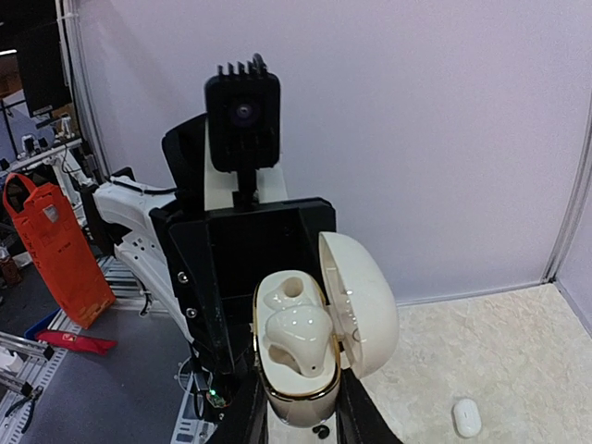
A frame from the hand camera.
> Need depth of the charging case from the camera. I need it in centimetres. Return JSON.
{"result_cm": 7}
